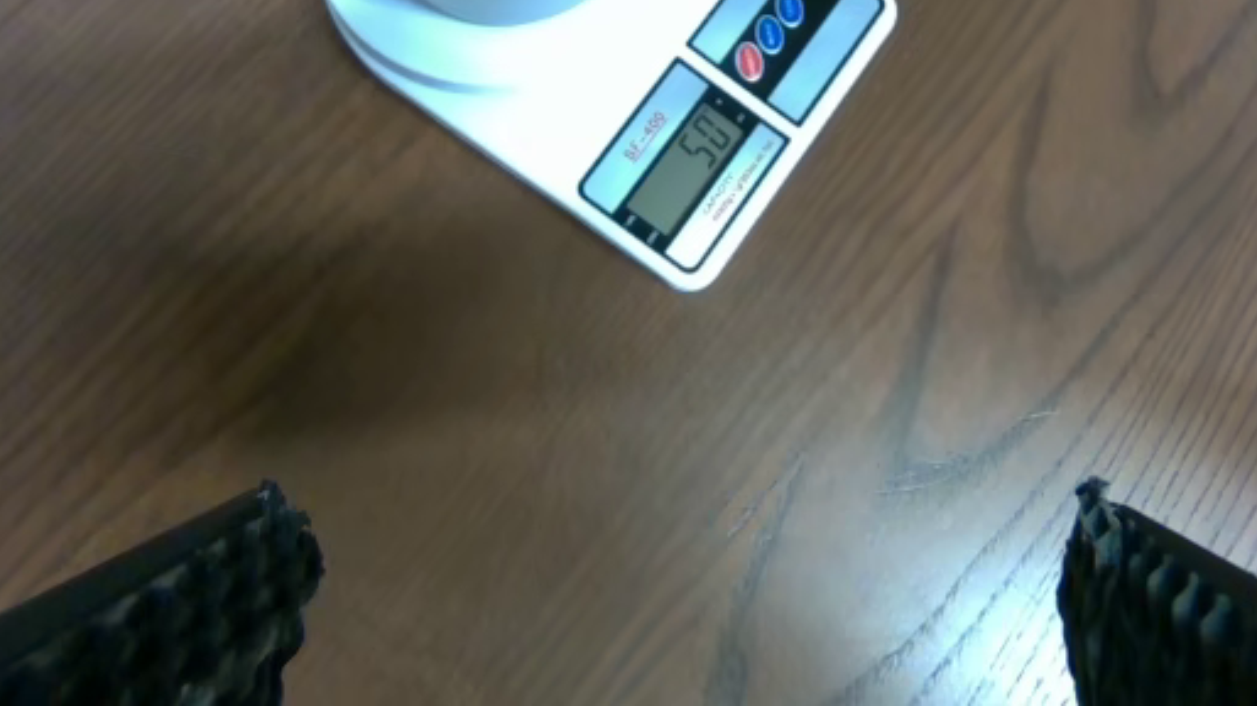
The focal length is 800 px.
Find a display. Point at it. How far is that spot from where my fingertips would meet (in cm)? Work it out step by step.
Where the fingertips would meet: at (687, 547), depth ≈ 9.5 cm
Display: at (706, 140), depth ≈ 30.8 cm
Forward = object depth - fingertip depth = 30.8 - 9.5 = 21.3 cm
Right of the fingertips ≈ 0.5 cm
Down from the fingertips ≈ -8.2 cm
Distance = √(forward² + right² + down²) = √(21.3² + 0.5² + (-8.2)²) = 22.8 cm
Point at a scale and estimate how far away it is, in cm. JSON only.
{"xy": [653, 101], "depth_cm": 30.7}
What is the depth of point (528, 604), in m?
0.288
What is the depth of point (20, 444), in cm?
29.4
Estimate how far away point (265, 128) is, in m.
0.322
